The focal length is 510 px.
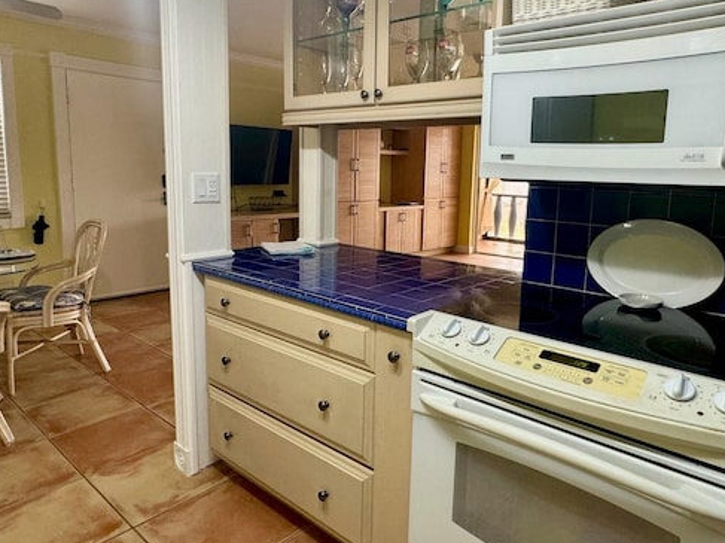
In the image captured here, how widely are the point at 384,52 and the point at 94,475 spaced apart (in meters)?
1.97

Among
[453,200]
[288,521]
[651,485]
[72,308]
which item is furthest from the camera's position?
[453,200]

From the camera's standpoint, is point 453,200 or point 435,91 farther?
point 453,200

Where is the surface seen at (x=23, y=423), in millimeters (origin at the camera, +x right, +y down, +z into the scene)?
(-1603, 712, 2542)

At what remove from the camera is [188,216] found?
1.91m

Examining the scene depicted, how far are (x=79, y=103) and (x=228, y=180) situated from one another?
288cm

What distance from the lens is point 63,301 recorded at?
3.01 metres

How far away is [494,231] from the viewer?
22.0ft

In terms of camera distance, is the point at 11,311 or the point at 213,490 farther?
the point at 11,311

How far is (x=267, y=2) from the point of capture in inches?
130

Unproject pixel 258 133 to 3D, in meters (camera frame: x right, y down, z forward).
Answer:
(-1.01, -1.36, 4.97)

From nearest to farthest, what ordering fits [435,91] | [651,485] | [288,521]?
[651,485] < [435,91] < [288,521]

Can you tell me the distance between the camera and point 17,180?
156 inches

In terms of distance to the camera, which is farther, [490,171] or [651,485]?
[490,171]

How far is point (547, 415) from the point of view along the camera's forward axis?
1029 millimetres

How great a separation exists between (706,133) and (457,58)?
826mm

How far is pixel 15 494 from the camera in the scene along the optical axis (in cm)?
201

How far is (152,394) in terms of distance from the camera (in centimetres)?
284

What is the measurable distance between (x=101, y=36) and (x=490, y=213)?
4.72 m

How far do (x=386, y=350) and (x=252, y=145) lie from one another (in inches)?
159

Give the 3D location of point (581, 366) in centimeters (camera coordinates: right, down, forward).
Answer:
(43, 19, 100)

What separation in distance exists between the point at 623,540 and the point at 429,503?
446 millimetres

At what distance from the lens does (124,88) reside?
431 centimetres
